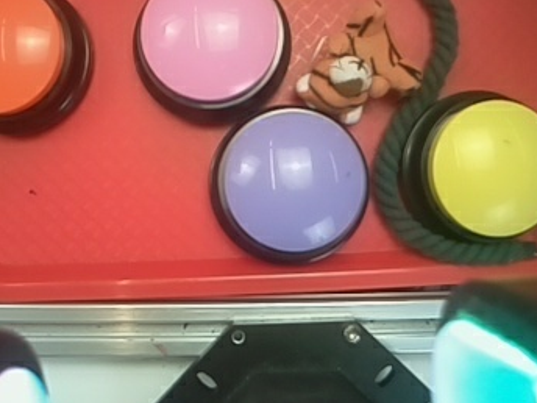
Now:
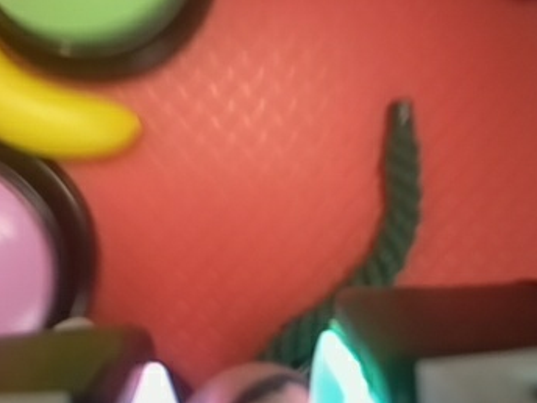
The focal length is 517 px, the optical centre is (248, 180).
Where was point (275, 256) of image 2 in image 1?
[403, 51]
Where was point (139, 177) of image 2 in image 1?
[315, 2]
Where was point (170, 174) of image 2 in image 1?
out of view
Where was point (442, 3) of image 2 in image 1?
out of view
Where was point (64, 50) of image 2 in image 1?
out of view
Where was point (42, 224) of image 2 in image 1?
[272, 9]
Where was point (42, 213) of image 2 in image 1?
[270, 5]
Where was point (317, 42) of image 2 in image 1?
out of view
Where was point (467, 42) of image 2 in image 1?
out of view
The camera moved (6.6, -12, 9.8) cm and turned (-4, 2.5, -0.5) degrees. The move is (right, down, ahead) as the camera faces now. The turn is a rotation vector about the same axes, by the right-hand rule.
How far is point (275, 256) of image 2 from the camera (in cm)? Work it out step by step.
Same point in image 1: (403, 51)
Lens distortion: small
Corrected for the turn = (403, 51) rotated by (4, -2.5, 0.5) degrees = (383, 15)
Disparity in y = 15 - 256 = -241 px
Pixels from centre = 15 - 180 = -165 px
Depth = (focal length · move down - pixels from centre · move ahead) / disparity = (517 · (-12) - (-165) · 9.8) / (-241) = (-6204 - (-1617)) / (-241) = -4587 / (-241) = 19.0 cm
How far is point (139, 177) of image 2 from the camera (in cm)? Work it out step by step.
Same point in image 1: (315, 2)
Lens distortion: small
Corrected for the turn = (315, 2) rotated by (4, -2.5, 0.5) degrees = (295, -38)
Disparity in y = -38 - 177 = -215 px
Pixels from centre = -38 - 180 = -218 px
Depth = (focal length · move down - pixels from centre · move ahead) / disparity = (517 · (-12) - (-218) · 9.8) / (-215) = (-6204 - (-2136.4)) / (-215) = -4067.6 / (-215) = 18.9 cm
